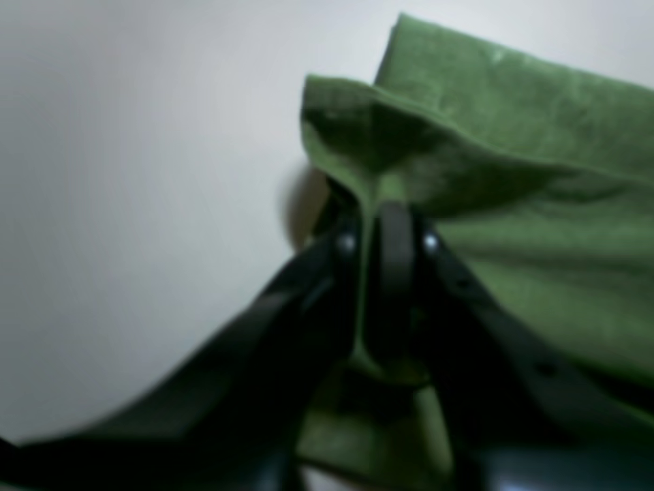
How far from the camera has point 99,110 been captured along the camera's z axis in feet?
0.512

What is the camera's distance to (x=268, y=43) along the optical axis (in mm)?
152

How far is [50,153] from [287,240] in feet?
0.321

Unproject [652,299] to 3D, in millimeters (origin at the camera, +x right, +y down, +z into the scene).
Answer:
(109, 18, 109)

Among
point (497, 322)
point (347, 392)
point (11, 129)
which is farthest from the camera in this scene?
point (11, 129)

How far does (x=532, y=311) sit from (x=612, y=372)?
3.1cm

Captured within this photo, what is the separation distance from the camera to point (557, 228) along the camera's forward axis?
116 mm

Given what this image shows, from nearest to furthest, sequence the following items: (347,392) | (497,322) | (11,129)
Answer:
(497,322), (347,392), (11,129)

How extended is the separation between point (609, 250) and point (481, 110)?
0.213 ft

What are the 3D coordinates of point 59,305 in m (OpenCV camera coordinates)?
(-0.093, 0.021, 0.142)

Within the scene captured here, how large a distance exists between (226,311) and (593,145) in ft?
0.464

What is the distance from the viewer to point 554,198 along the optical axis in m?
0.115

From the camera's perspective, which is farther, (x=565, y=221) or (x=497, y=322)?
(x=565, y=221)

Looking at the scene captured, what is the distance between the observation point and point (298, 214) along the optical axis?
13.7 centimetres

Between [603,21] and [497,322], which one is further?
[603,21]

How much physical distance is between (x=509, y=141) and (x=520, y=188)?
0.021 meters

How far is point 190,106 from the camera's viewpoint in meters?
0.151

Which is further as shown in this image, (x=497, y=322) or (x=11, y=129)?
(x=11, y=129)

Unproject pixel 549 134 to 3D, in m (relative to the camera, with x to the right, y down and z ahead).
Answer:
(0.079, -0.039, 0.122)

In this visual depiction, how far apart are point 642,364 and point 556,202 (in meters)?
0.058

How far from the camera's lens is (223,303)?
0.443ft

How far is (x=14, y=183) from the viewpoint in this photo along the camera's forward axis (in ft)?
0.506

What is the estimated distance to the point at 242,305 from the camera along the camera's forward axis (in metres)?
0.134
